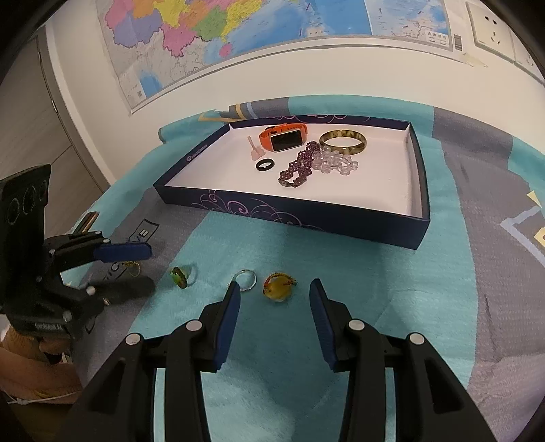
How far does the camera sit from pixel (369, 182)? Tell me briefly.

From where the picture was taken, pixel (369, 182) is about 184 millimeters away.

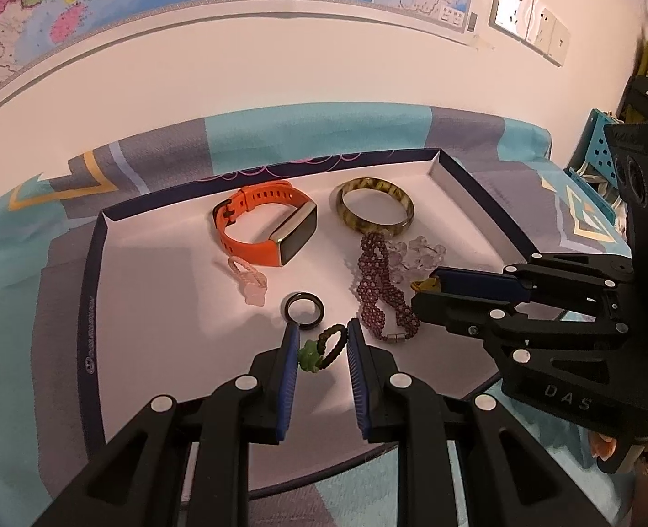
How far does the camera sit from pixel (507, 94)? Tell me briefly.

From where the picture was taken, pixel (507, 94) is about 311 millimeters away.

